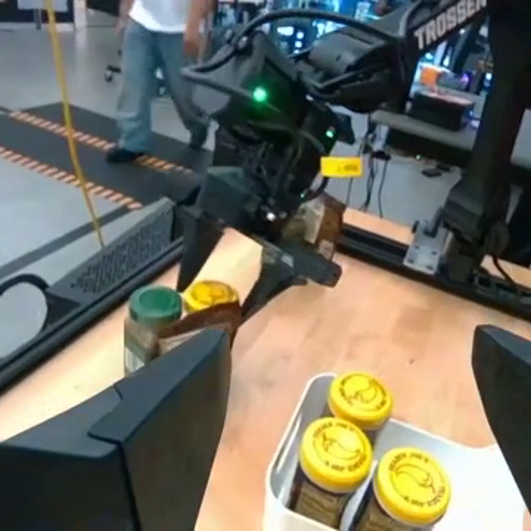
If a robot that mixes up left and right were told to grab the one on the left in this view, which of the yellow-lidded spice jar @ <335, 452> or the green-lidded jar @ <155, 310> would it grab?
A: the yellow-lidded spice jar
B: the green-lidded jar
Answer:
A: the yellow-lidded spice jar
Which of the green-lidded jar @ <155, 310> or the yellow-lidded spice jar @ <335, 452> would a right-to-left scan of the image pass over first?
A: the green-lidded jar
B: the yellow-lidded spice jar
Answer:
B: the yellow-lidded spice jar
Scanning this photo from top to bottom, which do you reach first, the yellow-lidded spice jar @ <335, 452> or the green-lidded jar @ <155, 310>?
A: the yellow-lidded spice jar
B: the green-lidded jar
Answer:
B: the green-lidded jar
